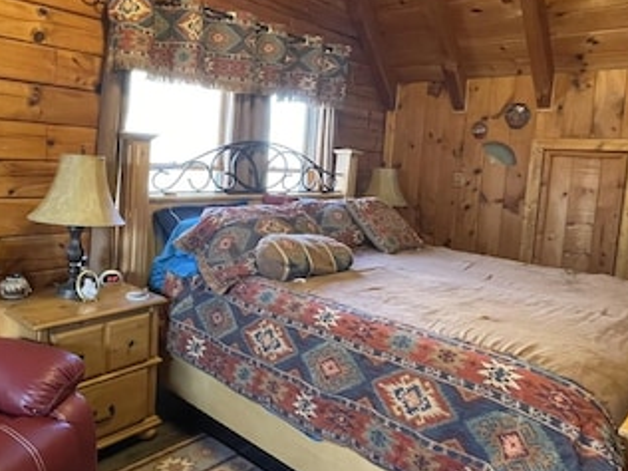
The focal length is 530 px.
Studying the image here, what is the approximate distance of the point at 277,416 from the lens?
211cm

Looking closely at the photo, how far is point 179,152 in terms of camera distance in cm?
306

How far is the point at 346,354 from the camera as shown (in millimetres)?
1933

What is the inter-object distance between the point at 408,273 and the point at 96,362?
1.57 m

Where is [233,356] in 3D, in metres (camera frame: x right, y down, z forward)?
(-0.36, 0.50, 2.22)

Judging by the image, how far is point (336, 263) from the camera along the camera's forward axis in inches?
102

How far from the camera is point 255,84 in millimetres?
3244

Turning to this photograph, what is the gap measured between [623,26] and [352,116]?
1.77 m

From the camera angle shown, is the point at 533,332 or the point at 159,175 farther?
the point at 159,175

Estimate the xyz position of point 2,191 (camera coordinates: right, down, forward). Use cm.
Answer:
(-140, -20, 213)

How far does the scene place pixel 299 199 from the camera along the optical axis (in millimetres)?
3309

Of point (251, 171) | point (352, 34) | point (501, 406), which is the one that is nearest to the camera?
point (501, 406)

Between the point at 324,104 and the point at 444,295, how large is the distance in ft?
6.48

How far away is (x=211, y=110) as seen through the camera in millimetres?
3233

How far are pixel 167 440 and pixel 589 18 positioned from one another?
3.50 m

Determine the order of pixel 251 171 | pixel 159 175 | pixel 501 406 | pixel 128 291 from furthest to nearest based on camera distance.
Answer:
1. pixel 251 171
2. pixel 159 175
3. pixel 128 291
4. pixel 501 406

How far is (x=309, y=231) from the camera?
9.47ft

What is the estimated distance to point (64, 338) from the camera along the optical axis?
1.96m

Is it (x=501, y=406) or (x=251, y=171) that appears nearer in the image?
(x=501, y=406)

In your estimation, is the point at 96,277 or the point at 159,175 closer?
the point at 96,277

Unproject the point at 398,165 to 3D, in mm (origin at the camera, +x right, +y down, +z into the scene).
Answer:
(674, -627, 4756)

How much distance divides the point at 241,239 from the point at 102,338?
0.76 m

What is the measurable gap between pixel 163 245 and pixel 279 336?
0.99 metres
